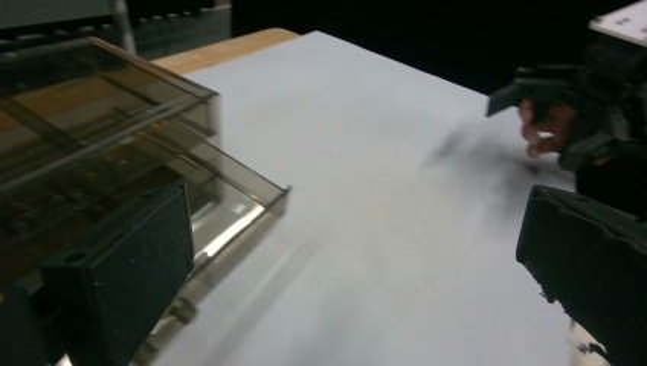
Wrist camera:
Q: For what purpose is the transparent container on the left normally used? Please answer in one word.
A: Storage
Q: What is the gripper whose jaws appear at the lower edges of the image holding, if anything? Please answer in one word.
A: Nothing
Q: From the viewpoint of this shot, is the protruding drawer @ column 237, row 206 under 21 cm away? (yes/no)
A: No
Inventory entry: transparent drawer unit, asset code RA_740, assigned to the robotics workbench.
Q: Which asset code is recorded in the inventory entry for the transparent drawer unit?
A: RA_740
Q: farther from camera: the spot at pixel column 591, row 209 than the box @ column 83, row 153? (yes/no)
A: No
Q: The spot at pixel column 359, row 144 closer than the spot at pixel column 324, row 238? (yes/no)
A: No
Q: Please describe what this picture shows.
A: A robot's wrist camera views a white-covered table with a transparent, brownish drawer unit on the left and a hand beside dark mechanical parts on the right.
